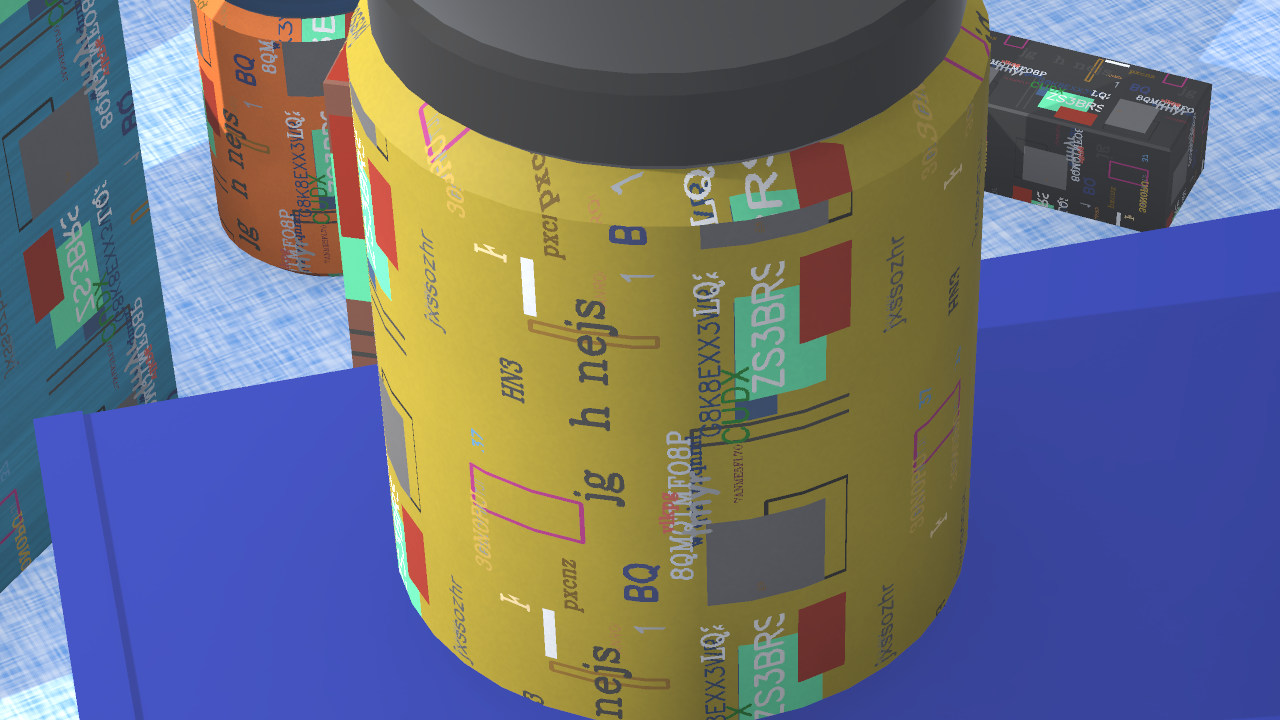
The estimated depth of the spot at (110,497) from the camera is 537 millimeters.
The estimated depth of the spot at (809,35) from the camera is 425 millimeters.
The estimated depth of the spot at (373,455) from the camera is 544 millimeters.
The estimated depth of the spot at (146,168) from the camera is 1133 millimeters.
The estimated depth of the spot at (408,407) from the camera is 476 millimeters.
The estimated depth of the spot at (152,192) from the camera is 1122 millimeters.
